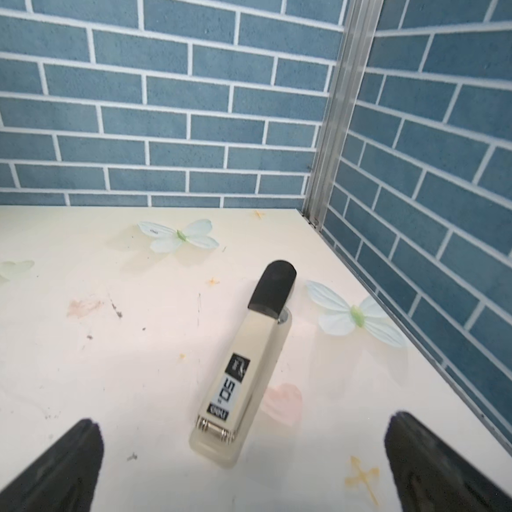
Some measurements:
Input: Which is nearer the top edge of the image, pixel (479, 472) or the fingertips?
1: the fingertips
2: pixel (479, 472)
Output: 1
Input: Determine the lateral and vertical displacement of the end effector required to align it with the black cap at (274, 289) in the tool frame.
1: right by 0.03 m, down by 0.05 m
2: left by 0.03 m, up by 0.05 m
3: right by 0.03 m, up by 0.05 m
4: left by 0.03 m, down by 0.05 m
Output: 1
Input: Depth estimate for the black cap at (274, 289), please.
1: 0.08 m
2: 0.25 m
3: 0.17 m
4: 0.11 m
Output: 2
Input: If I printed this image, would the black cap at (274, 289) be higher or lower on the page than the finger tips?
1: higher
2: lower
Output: 1
